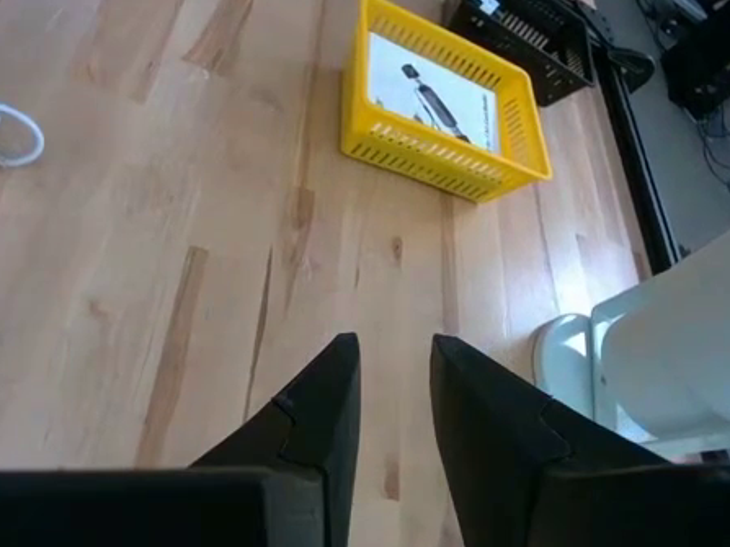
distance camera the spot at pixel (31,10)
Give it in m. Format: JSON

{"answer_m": 0.293}

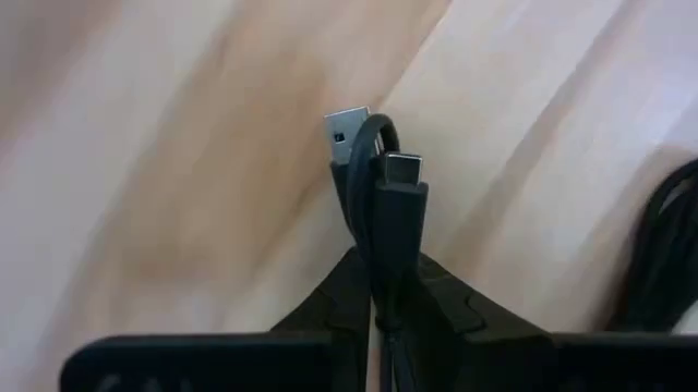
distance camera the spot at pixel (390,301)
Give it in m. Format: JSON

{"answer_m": 0.091}

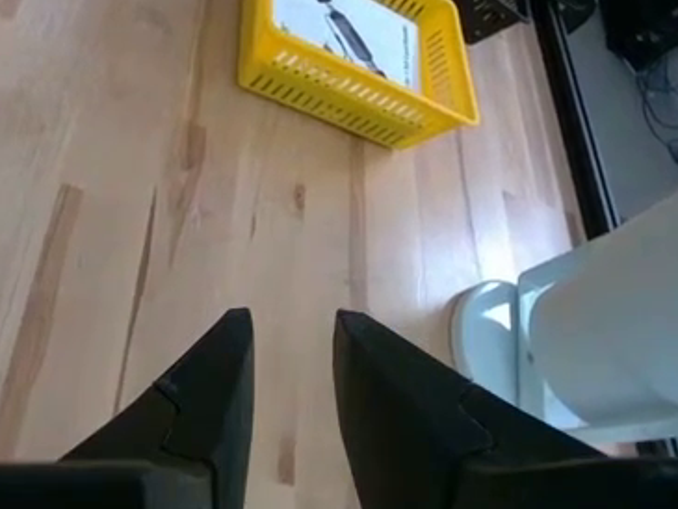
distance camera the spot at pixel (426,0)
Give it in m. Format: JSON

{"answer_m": 0.421}

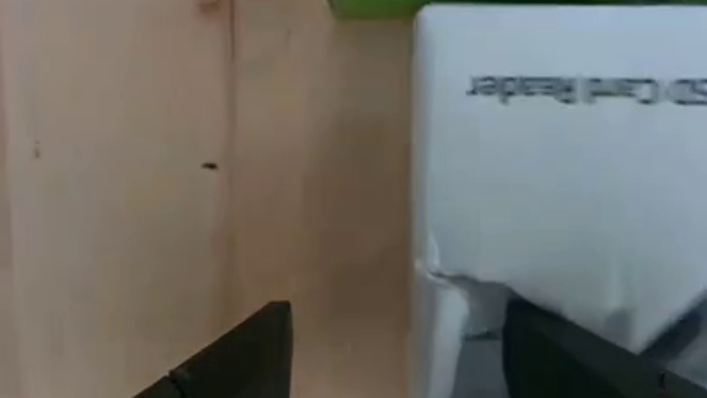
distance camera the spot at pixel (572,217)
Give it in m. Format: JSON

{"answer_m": 0.089}

